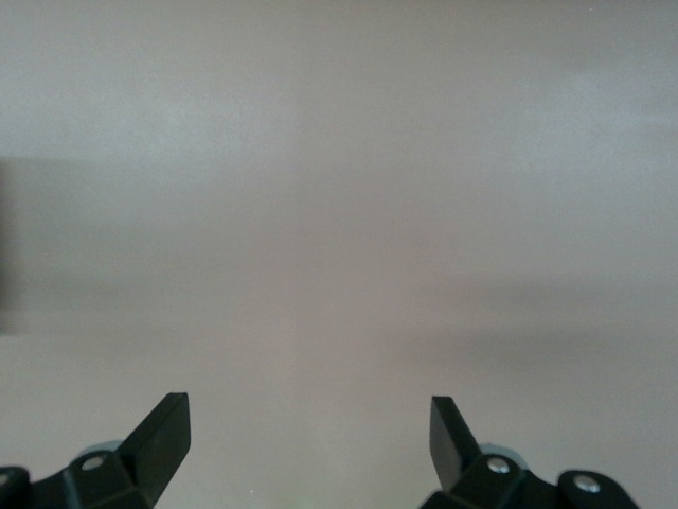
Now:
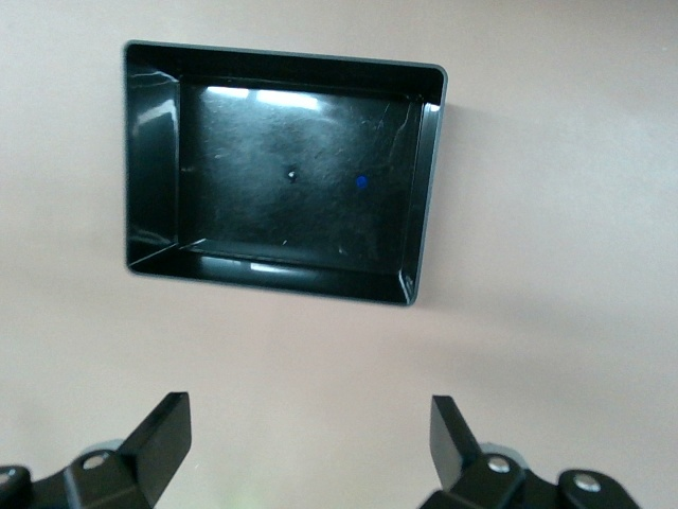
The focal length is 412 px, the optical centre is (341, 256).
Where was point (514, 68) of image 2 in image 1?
[464, 55]
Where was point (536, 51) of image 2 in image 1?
[479, 36]
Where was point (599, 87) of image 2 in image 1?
[542, 55]
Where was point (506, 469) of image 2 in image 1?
on the gripper
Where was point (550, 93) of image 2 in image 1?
[501, 70]
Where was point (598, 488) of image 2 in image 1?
on the gripper
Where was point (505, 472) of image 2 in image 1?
on the gripper
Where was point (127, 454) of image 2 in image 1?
on the gripper
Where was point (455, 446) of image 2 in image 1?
on the gripper
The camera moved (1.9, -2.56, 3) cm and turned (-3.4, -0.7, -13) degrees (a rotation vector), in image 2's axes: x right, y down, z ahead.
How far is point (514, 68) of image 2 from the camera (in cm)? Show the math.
Same point in image 1: (464, 55)
Lens distortion: small
Without the rotation = (464, 55) rotated by (3.4, 0.7, 13) degrees = (520, 58)
Parallax in y = 58 - 68 = -10 px
Pixels from centre = 58 - 256 = -198 px
Depth = (focal length * move down - pixels from centre * move ahead) / parallax = (412 * (-2.56) - (-198) * 3) / (-10) = (-1054.72 - (-594)) / (-10) = -460.72 / (-10) = 46.1 cm
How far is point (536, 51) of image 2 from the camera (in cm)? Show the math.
Same point in image 1: (479, 36)
Lens distortion: small
Without the rotation = (479, 36) rotated by (3.4, 0.7, 13) degrees = (540, 42)
Parallax in y = 42 - 51 = -9 px, too small to triangulate
Estimated depth: about 45.6 cm
